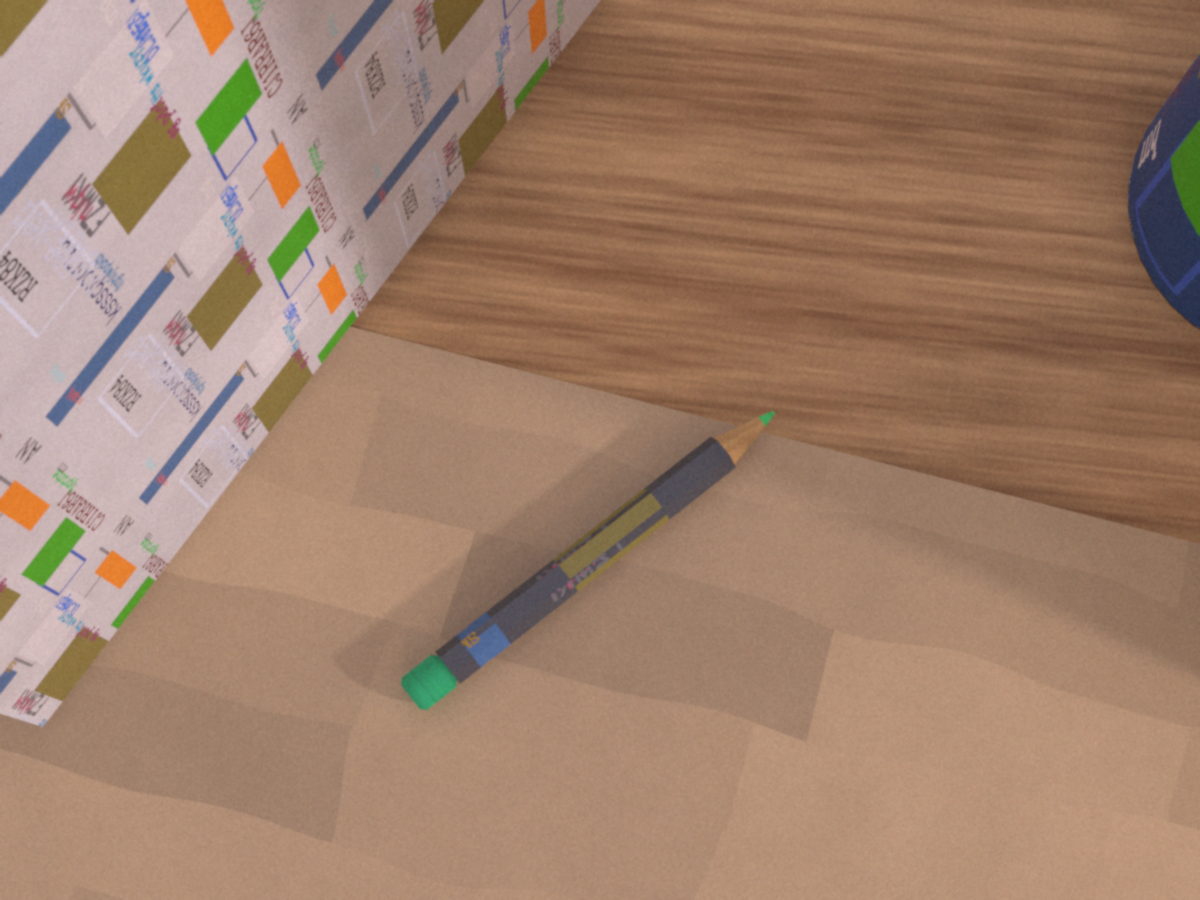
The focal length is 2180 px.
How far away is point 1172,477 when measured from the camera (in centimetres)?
45.2

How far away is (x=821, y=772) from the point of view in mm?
437

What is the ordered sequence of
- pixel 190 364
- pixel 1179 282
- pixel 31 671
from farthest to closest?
1. pixel 1179 282
2. pixel 31 671
3. pixel 190 364

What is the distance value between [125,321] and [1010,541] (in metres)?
0.195

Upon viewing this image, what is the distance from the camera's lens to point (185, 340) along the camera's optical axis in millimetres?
368

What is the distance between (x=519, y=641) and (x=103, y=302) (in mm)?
144

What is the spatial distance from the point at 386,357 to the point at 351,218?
0.170ft

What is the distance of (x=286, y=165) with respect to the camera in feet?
1.177

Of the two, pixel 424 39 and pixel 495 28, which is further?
pixel 495 28

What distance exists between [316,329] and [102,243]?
12.4 centimetres

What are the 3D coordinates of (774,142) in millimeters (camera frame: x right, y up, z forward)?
(37, 66, 467)

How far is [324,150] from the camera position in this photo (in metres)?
0.371

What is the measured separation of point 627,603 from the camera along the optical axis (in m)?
0.444

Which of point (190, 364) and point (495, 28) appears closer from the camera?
point (190, 364)

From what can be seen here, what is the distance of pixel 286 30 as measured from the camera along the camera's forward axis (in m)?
0.322

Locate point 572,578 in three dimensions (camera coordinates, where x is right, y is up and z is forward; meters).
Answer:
(-0.006, -0.026, 0.437)

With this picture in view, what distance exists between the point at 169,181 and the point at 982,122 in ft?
0.689

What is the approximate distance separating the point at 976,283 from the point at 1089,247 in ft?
0.083

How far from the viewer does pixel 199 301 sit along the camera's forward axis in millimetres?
362

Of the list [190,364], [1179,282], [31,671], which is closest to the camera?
[190,364]

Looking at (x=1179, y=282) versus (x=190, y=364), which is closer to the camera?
(x=190, y=364)

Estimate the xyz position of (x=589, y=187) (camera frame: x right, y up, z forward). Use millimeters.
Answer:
(-2, 56, 465)

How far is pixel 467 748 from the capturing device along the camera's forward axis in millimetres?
438
